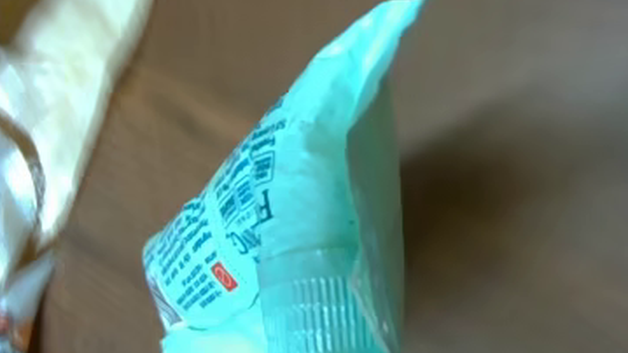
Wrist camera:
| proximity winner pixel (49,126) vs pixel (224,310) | pixel (224,310) |
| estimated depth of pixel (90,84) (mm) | 227 |
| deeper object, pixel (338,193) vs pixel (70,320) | pixel (70,320) |
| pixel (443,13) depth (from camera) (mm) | 180 |
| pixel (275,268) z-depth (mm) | 81 |
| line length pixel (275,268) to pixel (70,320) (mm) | 197 |
